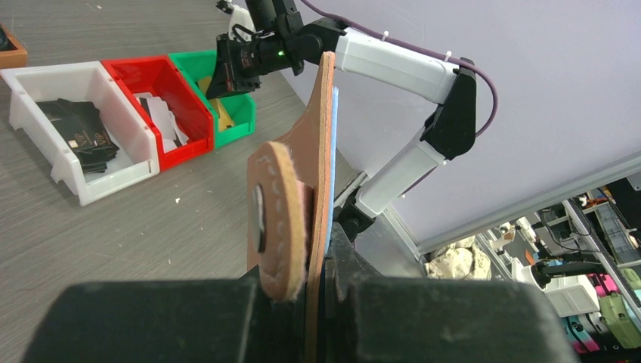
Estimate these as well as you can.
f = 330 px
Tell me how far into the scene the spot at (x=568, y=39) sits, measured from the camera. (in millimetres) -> Estimated at 655mm.
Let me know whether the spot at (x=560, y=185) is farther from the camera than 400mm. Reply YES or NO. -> YES
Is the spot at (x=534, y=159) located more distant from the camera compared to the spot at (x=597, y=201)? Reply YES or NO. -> NO
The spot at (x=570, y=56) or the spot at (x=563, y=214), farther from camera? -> The spot at (x=563, y=214) is the more distant one.
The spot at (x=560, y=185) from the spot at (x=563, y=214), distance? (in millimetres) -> 195mm
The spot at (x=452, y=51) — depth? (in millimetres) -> About 755mm.
